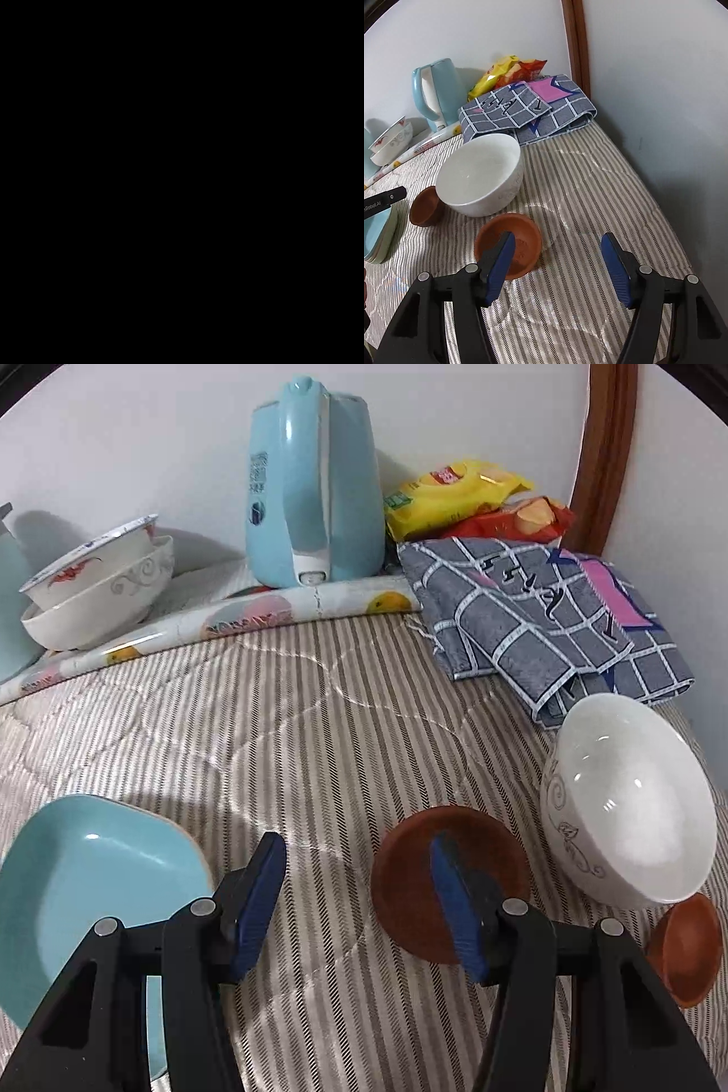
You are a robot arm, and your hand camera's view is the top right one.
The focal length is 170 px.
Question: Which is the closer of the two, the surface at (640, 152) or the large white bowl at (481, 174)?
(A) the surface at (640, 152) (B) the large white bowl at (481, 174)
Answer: B

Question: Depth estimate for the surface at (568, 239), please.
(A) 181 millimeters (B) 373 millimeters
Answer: A

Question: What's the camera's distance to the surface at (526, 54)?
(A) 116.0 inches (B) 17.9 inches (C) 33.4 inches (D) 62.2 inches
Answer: B

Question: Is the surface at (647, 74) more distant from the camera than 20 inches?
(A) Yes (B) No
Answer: B

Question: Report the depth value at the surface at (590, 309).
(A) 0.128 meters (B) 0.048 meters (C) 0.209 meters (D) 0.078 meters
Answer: A

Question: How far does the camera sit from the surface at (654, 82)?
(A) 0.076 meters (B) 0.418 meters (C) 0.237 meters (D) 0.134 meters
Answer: C

